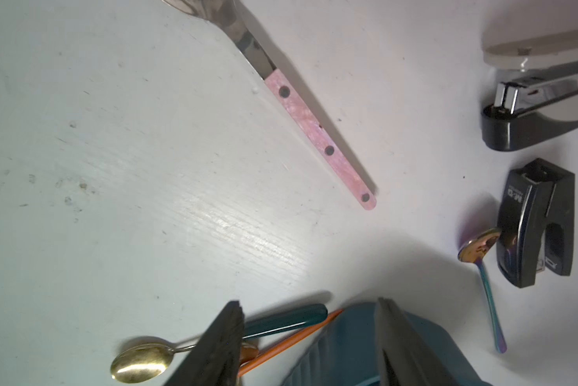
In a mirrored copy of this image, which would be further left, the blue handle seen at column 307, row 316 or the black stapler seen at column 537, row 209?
The black stapler.
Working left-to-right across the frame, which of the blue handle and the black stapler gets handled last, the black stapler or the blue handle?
The black stapler.
